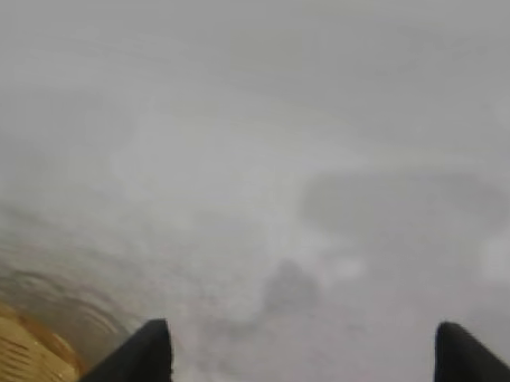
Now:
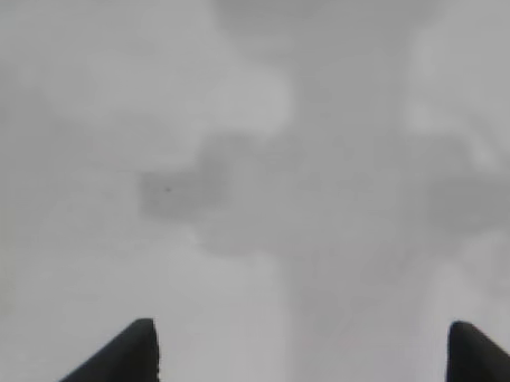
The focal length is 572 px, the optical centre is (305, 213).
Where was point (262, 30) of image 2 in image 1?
out of view
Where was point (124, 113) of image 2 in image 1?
[368, 354]
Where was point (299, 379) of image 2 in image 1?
out of view
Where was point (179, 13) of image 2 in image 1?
[445, 273]
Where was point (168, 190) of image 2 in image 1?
out of view
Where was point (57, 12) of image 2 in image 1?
[329, 251]
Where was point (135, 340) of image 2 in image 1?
on the gripper
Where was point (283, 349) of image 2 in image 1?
out of view
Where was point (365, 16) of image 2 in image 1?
out of view
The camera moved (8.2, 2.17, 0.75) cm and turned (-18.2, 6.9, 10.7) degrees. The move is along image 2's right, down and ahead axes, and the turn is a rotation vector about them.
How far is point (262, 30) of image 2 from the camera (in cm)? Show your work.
Match in image 1: out of view, so can't triangulate
Estimated depth ≈ 24.8 cm
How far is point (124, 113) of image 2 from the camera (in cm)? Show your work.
Match in image 1: (368, 354)
Lens distortion: small
Corrected for the turn = (368, 354) rotated by (18.2, -6.9, -10.7) degrees = (306, 163)
Disparity in x = 306 - 124 = 182 px
Pixels from centre = 306 - 305 = 1 px
Depth = (focal length × move right - pixels from centre × move ahead) / disparity = (572 × 8.2 - 1 × 0.75) / 182 = (4690.4 - 0.75) / 182 = 4689.65 / 182 = 25.8 cm
